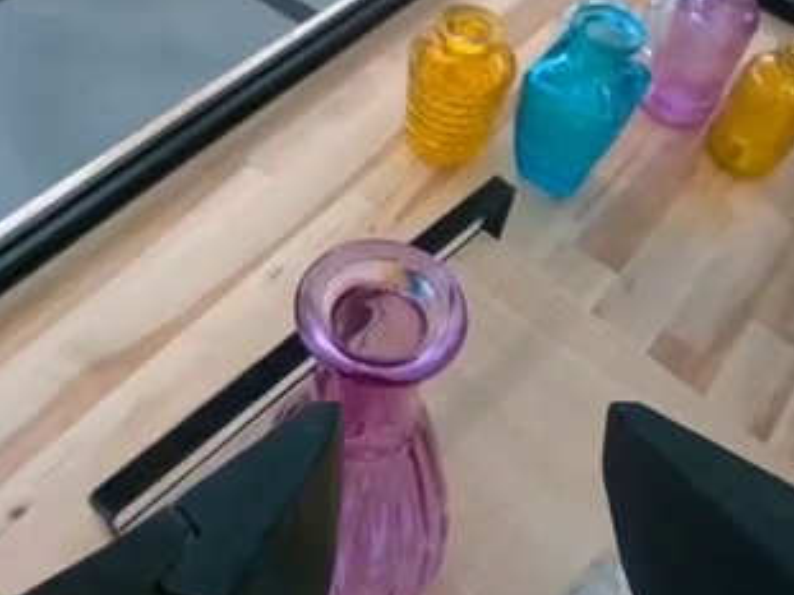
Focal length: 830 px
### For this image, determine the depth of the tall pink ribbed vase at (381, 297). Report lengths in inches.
6.9 in

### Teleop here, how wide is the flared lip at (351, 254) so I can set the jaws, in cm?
3.4 cm

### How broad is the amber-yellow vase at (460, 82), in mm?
66 mm

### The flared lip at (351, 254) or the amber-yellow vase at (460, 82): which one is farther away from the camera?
The amber-yellow vase

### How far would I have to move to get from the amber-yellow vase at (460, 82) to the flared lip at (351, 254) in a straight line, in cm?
38.9 cm

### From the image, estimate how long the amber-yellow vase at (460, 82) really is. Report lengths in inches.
4.3 in

